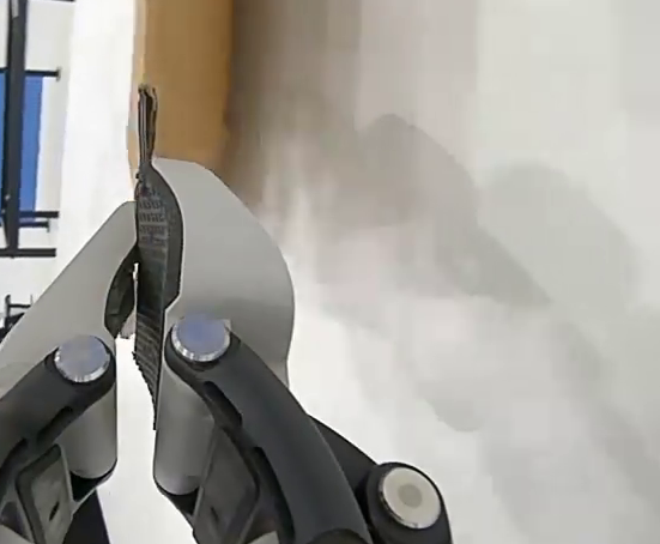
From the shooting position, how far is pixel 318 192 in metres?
0.180

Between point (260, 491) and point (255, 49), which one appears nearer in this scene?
point (260, 491)

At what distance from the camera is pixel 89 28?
46.5 cm

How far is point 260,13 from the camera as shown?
204 millimetres

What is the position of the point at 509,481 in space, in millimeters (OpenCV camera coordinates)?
(33, 39, 127)

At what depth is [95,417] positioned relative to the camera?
8.0cm

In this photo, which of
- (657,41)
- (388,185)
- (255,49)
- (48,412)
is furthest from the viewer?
(255,49)

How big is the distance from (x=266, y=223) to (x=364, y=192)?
0.059 meters

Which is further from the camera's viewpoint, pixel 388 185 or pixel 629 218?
pixel 388 185

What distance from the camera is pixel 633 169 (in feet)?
0.332

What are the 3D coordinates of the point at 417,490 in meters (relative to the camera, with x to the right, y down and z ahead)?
(0.010, 0.027, 0.082)

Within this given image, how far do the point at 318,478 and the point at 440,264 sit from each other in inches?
2.89

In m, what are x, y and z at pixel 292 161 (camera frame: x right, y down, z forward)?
(-0.013, -0.036, 0.192)

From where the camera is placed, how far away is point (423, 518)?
79 mm

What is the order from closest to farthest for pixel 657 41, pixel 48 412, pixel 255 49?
pixel 48 412 → pixel 657 41 → pixel 255 49

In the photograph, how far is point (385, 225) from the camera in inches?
6.05

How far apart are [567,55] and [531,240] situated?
0.109 ft

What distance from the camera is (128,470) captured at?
0.392 meters

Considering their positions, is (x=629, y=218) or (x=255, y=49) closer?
(x=629, y=218)

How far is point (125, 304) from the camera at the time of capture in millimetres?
105

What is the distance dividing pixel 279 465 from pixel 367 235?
3.68 inches

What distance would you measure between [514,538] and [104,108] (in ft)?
1.299
